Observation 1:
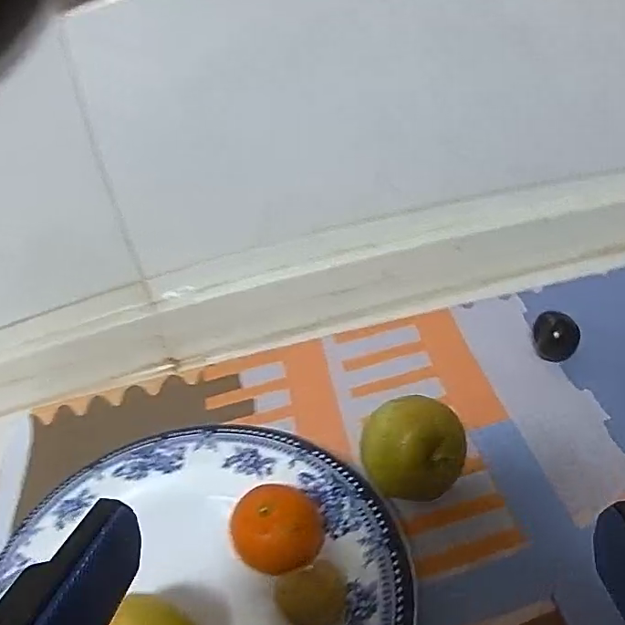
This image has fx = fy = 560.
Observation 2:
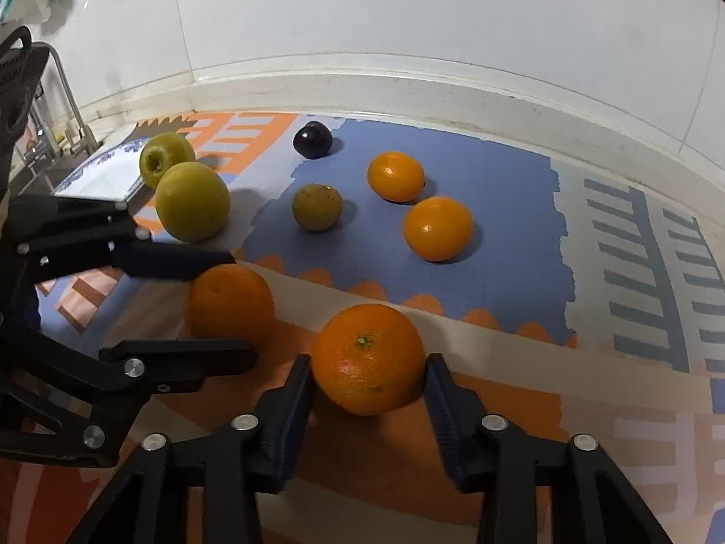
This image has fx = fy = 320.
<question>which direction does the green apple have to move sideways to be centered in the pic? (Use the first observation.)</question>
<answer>left</answer>
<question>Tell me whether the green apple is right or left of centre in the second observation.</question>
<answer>left</answer>
